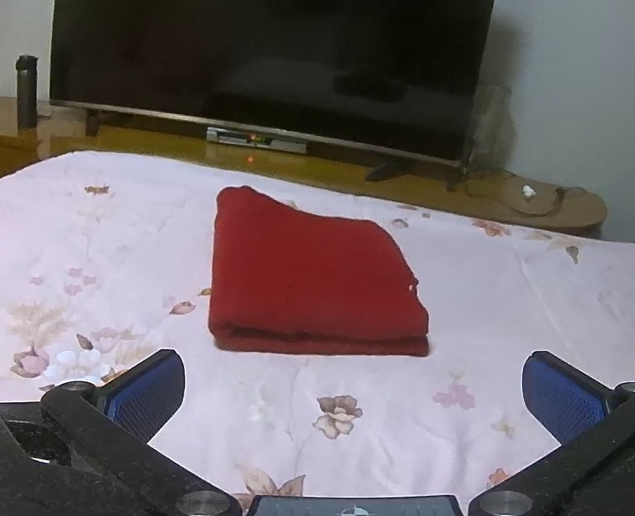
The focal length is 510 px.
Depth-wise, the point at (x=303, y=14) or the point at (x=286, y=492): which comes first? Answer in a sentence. The point at (x=286, y=492) is in front.
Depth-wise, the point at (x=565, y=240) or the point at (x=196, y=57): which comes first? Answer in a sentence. The point at (x=565, y=240) is in front.
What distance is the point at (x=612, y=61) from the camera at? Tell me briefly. 1.35 meters, roughly.
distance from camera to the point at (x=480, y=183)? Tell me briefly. 1.40 meters or so.
